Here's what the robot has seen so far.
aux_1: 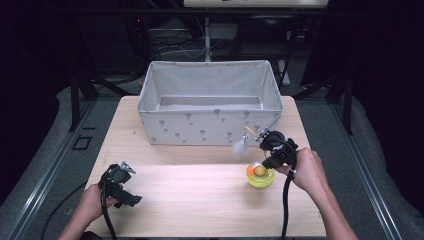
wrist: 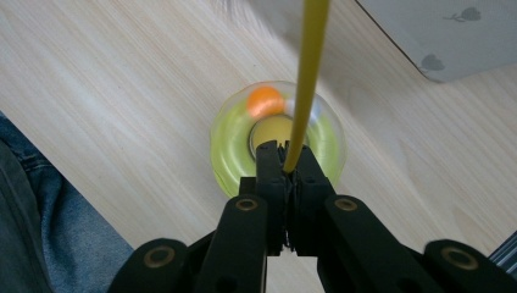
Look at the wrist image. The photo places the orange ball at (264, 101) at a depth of 161 millimeters.
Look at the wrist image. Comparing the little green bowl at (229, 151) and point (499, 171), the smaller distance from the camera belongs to the little green bowl at (229, 151).
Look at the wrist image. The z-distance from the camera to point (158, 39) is 249 millimeters.
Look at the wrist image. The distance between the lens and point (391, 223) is 254 millimeters.
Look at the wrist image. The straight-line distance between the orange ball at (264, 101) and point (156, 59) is 143 millimeters.
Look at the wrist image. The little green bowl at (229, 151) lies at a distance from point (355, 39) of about 177 millimeters.
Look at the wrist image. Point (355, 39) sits 251 millimeters from the camera.
